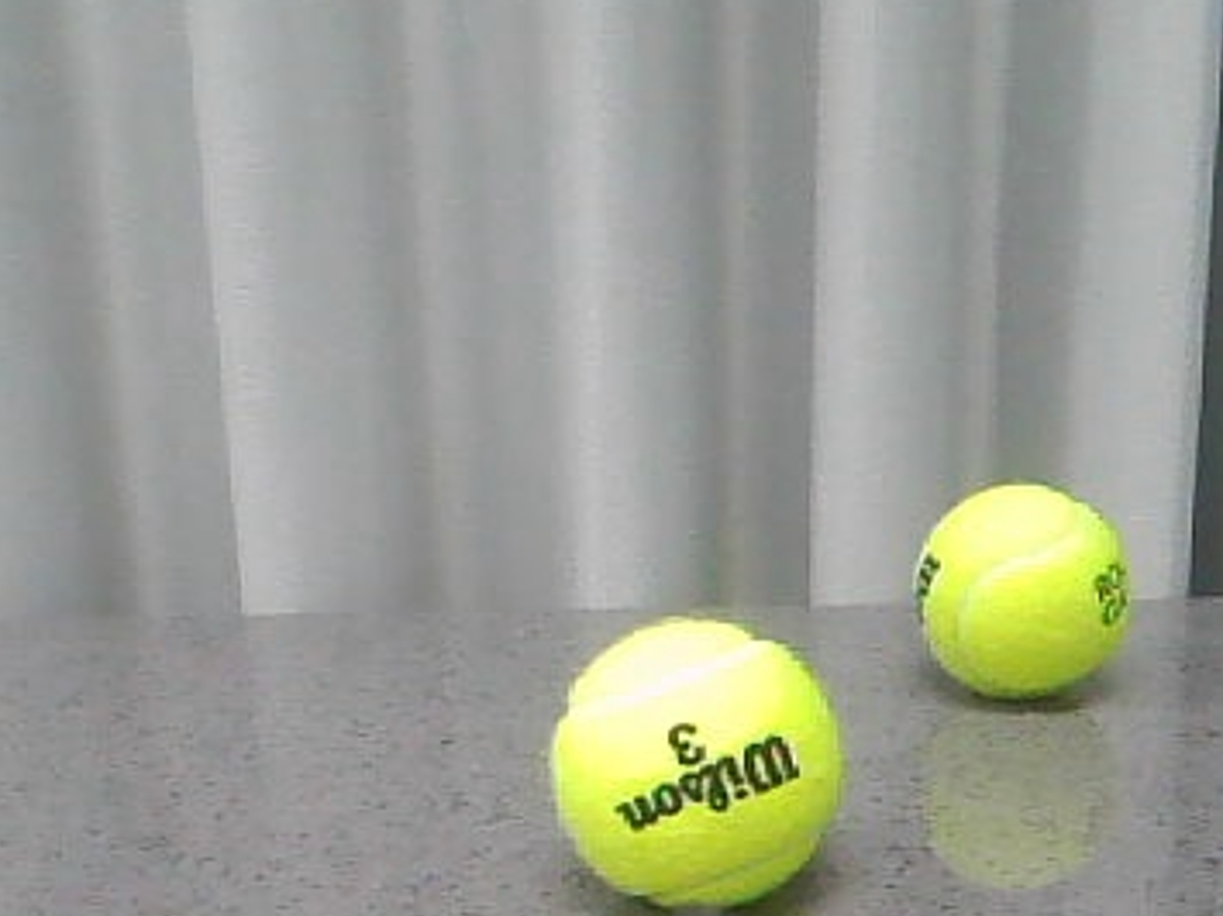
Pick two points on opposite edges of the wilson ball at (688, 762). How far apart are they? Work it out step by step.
Real size ≈ 6.8 cm
Edges: (552, 762), (845, 762)
Apparent size = 845 - 552 = 293 px
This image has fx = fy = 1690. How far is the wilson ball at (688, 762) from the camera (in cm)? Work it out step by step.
Distance = focal length * real size / apparent size = 1690 * 6.8 / 293 = 39.2 cm
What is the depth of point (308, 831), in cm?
46.0
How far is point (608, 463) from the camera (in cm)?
65.8
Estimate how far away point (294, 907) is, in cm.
41.3
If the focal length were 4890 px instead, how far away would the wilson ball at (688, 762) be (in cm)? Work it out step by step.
Distance = focal length * real size / apparent size = 4890 * 6.8 / 293 = 113.5 cm
